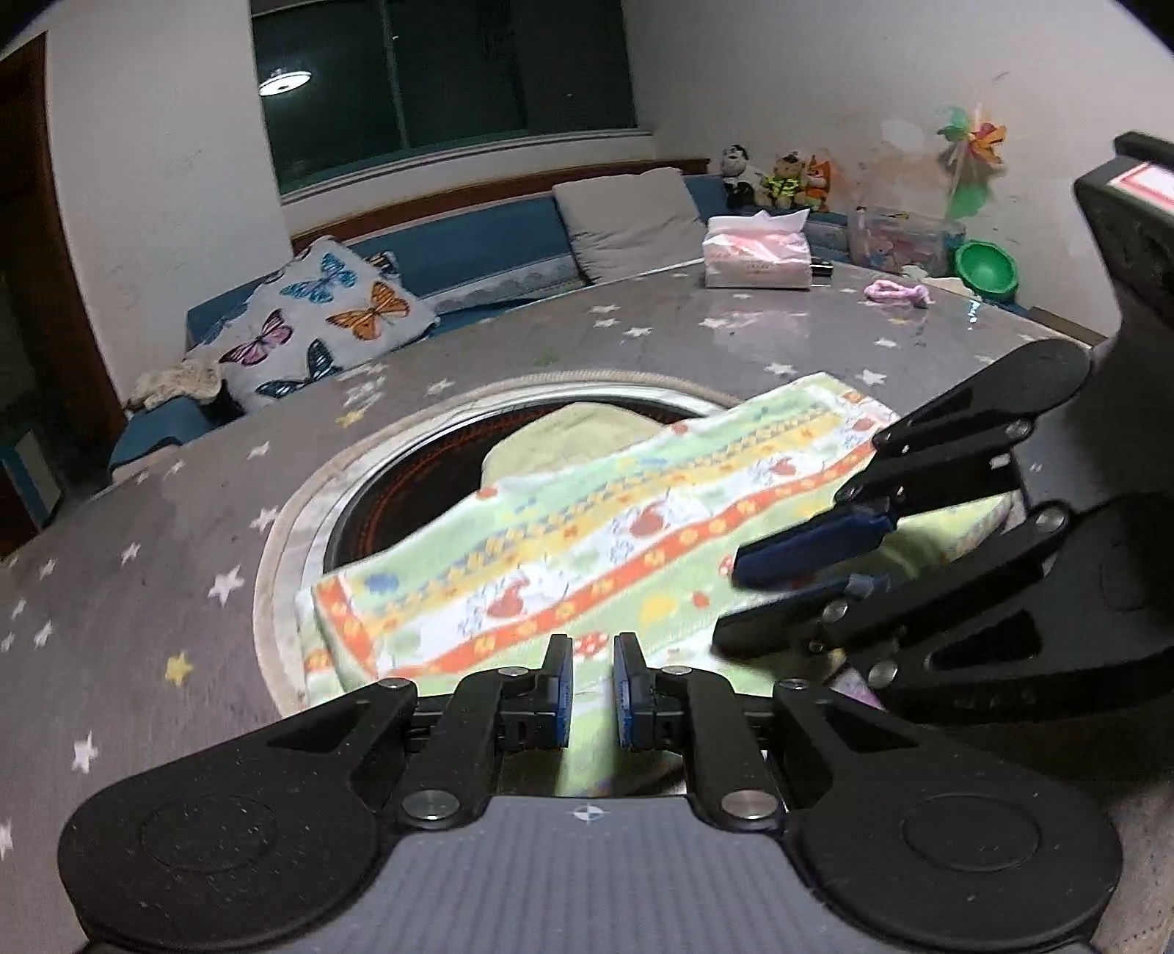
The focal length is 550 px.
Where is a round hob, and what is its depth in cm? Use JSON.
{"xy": [411, 484], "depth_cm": 31.4}
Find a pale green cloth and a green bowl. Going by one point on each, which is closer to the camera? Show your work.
Pale green cloth: pixel (558, 433), depth ≈ 31.4 cm
Green bowl: pixel (987, 267), depth ≈ 140.2 cm
Depths: 31.4 < 140.2
Answer: pale green cloth
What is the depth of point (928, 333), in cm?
42.2
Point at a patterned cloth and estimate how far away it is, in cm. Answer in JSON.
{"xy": [587, 544], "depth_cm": 21.9}
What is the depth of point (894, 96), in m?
1.38
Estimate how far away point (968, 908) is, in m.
0.03
